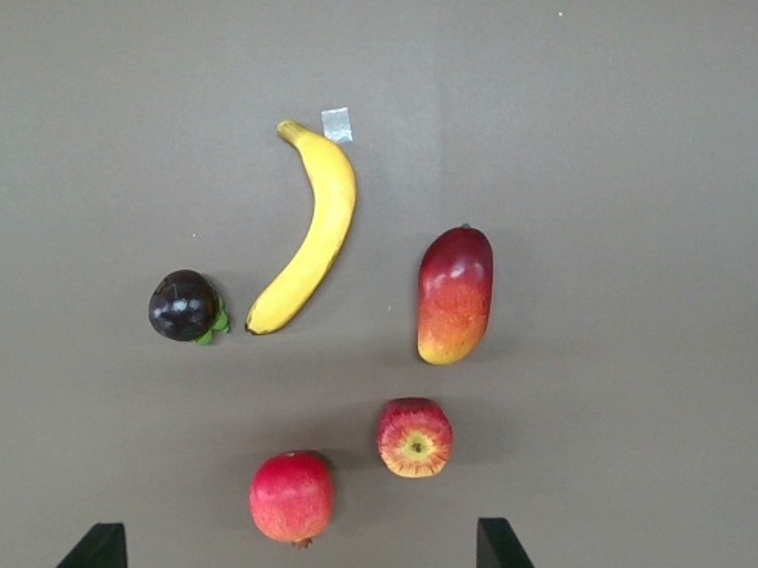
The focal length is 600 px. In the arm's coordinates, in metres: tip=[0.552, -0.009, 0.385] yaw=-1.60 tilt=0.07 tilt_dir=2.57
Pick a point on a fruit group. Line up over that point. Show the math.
Fruit group: at (415, 440)
Going straight down, the gripper lands at: (348, 312)
Error right in the picture: about 0.058 m
Error up in the picture: about -0.102 m
Picture right, in the arm's axes = (cos(yaw), sin(yaw)) = (cos(-1.60), sin(-1.60)) = (-0.029, -1.000)
Picture up, in the arm's axes = (-sin(yaw), cos(yaw)) = (1.000, -0.029)
Move = error right * picture right + error up * picture up = 0.058 * (-0.029, -1.000) + (-0.102) * (1.000, -0.029) = (-0.104, -0.055) m
New position = tip + move = (0.552, -0.009) + (-0.104, -0.055) = (0.448, -0.064) m
Distance to move = sqrt((-0.104)^2 + (-0.055)^2) = 0.118 m
Lined up before the move (within 0.02 m)? 0.118 >= 0.02, so no
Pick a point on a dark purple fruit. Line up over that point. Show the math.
Dark purple fruit: at (187, 311)
Going straight down, the gripper lands at: (348, 312)
Error right in the picture: about -0.135 m
Error up in the picture: about 0.011 m
Picture right, in the arm's axes = (cos(yaw), sin(yaw)) = (cos(-1.60), sin(-1.60)) = (-0.029, -1.000)
Picture up, in the arm's axes = (-sin(yaw), cos(yaw)) = (1.000, -0.029)
Move = error right * picture right + error up * picture up = -0.135 * (-0.029, -1.000) + 0.011 * (1.000, -0.029) = (0.015, 0.135) m
New position = tip + move = (0.552, -0.009) + (0.015, 0.135) = (0.567, 0.126) m
Distance to move = sqrt(0.015^2 + 0.135^2) = 0.136 m
Lined up before the move (within 0.02 m)? 0.136 >= 0.02, so no
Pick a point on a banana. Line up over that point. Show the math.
Banana: at (329, 172)
Going straight down, the gripper lands at: (348, 312)
Error right in the picture: about -0.014 m
Error up in the picture: about 0.126 m
Picture right, in the arm's axes = (cos(yaw), sin(yaw)) = (cos(-1.60), sin(-1.60)) = (-0.029, -1.000)
Picture up, in the arm's axes = (-sin(yaw), cos(yaw)) = (1.000, -0.029)
Move = error right * picture right + error up * picture up = -0.014 * (-0.029, -1.000) + 0.126 * (1.000, -0.029) = (0.126, 0.010) m
New position = tip + move = (0.552, -0.009) + (0.126, 0.010) = (0.678, 0.001) m
Distance to move = sqrt(0.126^2 + 0.010^2) = 0.126 m
Lined up before the move (within 0.02 m)? 0.126 >= 0.02, so no
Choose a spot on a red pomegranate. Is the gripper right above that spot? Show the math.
Red pomegranate: at (293, 493)
Going straight down, the gripper lands at: (348, 312)
Error right in the picture: about -0.049 m
Error up in the picture: about -0.148 m
Picture right, in the arm's axes = (cos(yaw), sin(yaw)) = (cos(-1.60), sin(-1.60)) = (-0.029, -1.000)
Picture up, in the arm's axes = (-sin(yaw), cos(yaw)) = (1.000, -0.029)
Move = error right * picture right + error up * picture up = -0.049 * (-0.029, -1.000) + (-0.148) * (1.000, -0.029) = (-0.147, 0.053) m
New position = tip + move = (0.552, -0.009) + (-0.147, 0.053) = (0.405, 0.044) m
Distance to move = sqrt((-0.147)^2 + 0.053^2) = 0.156 m
Lined up (within 0.02 m)? 0.156 >= 0.02, so no
